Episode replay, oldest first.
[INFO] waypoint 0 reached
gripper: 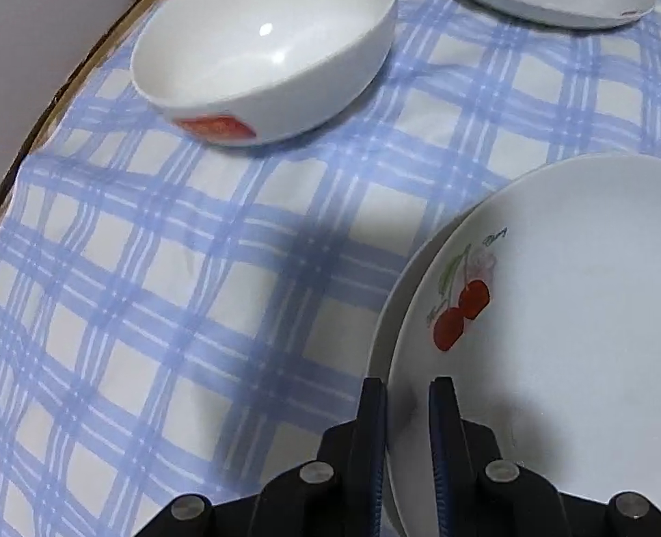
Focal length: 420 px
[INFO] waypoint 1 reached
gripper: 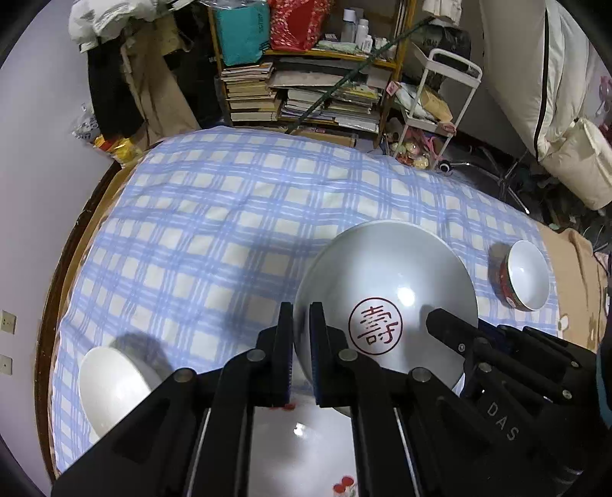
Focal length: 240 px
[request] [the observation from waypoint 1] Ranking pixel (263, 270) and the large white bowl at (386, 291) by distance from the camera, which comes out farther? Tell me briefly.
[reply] pixel (263, 270)
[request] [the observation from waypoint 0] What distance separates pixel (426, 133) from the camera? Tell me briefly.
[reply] 19.8 cm or so.
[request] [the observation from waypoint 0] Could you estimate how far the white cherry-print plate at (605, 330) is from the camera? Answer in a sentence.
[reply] I'd say 13.8 cm.
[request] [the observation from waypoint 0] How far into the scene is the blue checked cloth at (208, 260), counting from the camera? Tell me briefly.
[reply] Approximately 19.8 cm.
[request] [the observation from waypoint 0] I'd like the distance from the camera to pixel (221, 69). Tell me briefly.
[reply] Roughly 23.1 cm from the viewpoint.
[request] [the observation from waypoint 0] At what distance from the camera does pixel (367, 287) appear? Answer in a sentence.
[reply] The camera is 18.1 cm from pixel (367, 287).
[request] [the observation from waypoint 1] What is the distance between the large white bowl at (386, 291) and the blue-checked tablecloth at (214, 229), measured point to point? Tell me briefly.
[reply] Somewhere around 22.8 cm.
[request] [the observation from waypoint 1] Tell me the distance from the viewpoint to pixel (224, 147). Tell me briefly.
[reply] Approximately 37.1 cm.
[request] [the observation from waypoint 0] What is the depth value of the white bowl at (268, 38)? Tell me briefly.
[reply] Maybe 23.4 cm.
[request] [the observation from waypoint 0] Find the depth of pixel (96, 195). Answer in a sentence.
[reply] The depth is 22.4 cm.
